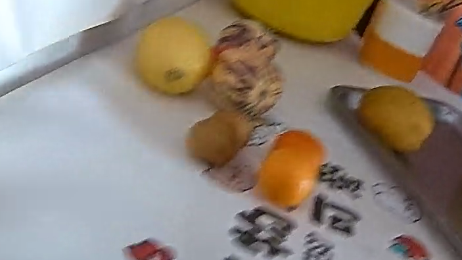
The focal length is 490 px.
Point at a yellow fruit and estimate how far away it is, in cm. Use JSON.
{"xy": [174, 48], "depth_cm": 32.8}
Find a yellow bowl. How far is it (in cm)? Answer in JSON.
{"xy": [305, 3], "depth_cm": 51.4}
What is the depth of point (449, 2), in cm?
51.4
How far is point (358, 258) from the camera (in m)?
0.269
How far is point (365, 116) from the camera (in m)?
0.396
